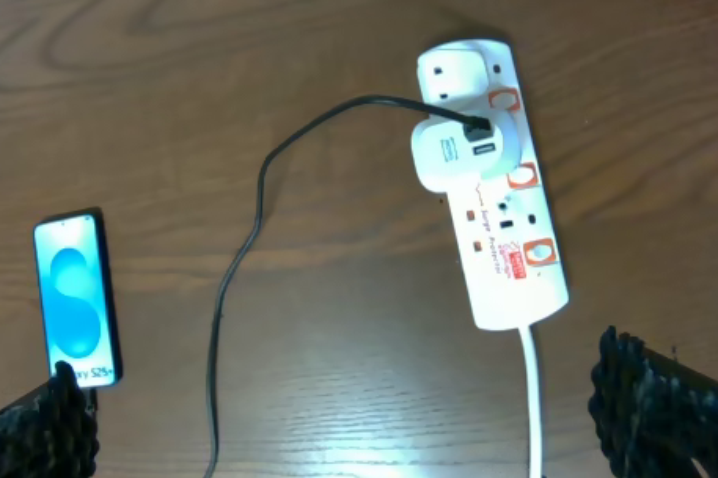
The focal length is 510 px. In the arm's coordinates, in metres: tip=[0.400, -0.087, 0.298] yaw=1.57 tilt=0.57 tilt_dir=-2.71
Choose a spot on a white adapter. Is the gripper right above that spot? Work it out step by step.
White adapter: pixel (450, 154)
Going straight down, the gripper lands at: (427, 293)
Error right in the picture ≈ 0.020 m
Error up in the picture ≈ 0.094 m
Picture right, in the arm's axes = (cos(yaw), sin(yaw)) = (cos(1.57), sin(1.57)) = (0.001, 1.000)
Picture up, in the arm's axes = (-sin(yaw), cos(yaw)) = (-1.000, 0.001)
Move = error right × picture right + error up × picture up = 0.020 × (0.001, 1.000) + 0.094 × (-1.000, 0.001) = (-0.094, 0.020) m
New position = tip + move = (0.400, -0.087) + (-0.094, 0.020) = (0.306, -0.067) m
Distance to move = √((-0.094)² + 0.020²) = 0.096 m
Lined up (within 0.02 m)? 0.096 ≥ 0.02, so no
